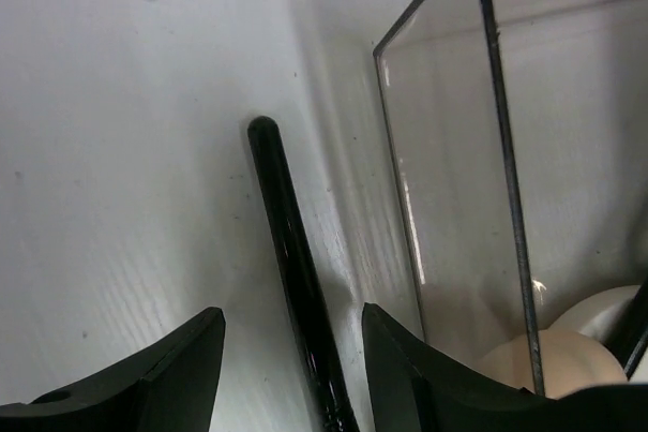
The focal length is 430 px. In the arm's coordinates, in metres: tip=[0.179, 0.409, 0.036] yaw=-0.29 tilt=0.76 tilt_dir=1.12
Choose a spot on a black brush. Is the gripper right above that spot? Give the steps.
Black brush: at (300, 289)
Spot straight below the gripper: (291, 312)
Offset right in the picture ≈ 0.004 m
Offset up in the picture ≈ 0.008 m
Picture right, in the arm's axes = (cos(yaw), sin(yaw)) = (cos(-0.29), sin(-0.29)) = (0.958, -0.286)
Picture up, in the arm's axes = (-sin(yaw), cos(yaw)) = (0.286, 0.958)
Move = offset right × picture right + offset up × picture up = 0.004 × (0.958, -0.286) + 0.008 × (0.286, 0.958) = (0.006, 0.007) m
Goal = tip + move = (0.179, 0.409) + (0.006, 0.007) = (0.185, 0.416) m
Distance to move = √(0.006² + 0.007²) = 0.009 m
Lined up (within 0.02 m)? 0.009 < 0.02, so yes
